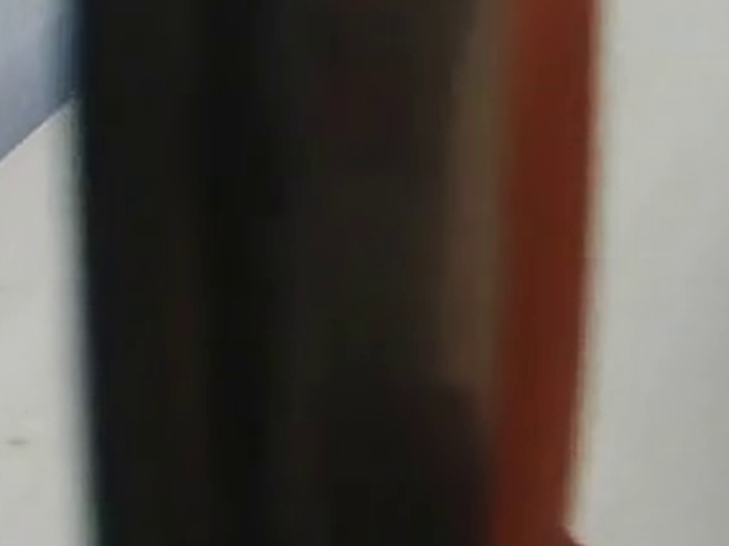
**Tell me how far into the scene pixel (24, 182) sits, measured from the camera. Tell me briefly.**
From the viewpoint of this photo, pixel (24, 182) is 69.6 centimeters away.

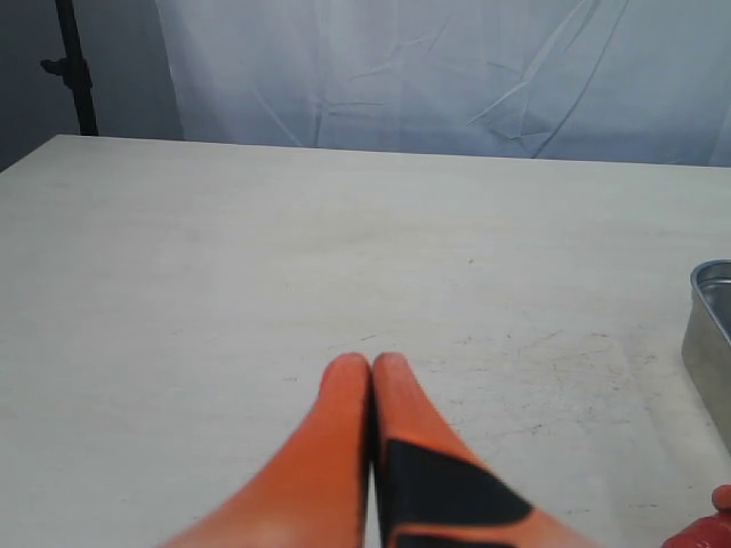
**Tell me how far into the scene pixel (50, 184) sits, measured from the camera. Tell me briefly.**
From the viewpoint of this photo, pixel (50, 184) is 59.1 centimeters away.

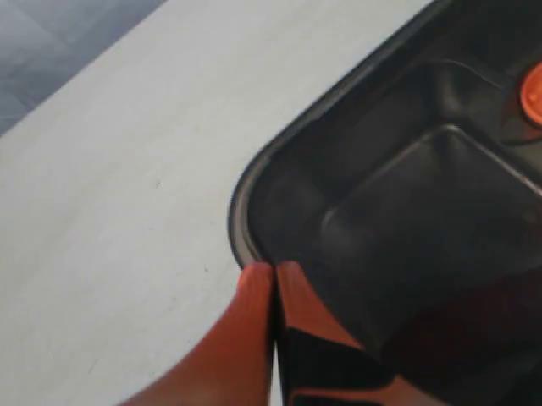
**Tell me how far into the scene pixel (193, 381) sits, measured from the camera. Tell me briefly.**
From the viewpoint of this photo, pixel (193, 381) is 6.4 centimeters away.

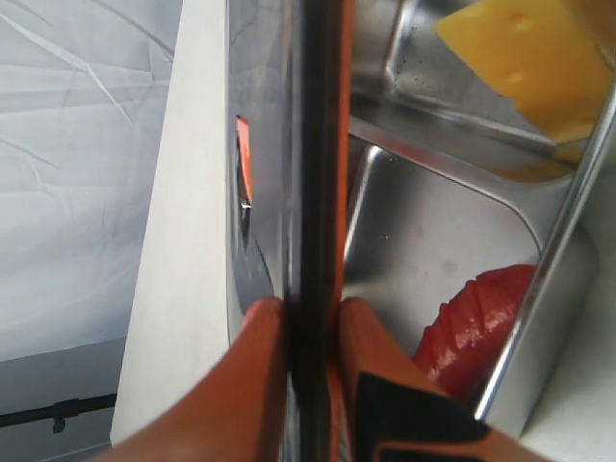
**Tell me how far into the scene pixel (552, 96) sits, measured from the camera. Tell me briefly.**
From the viewpoint of this photo, pixel (552, 96) is 15.2 centimeters away.

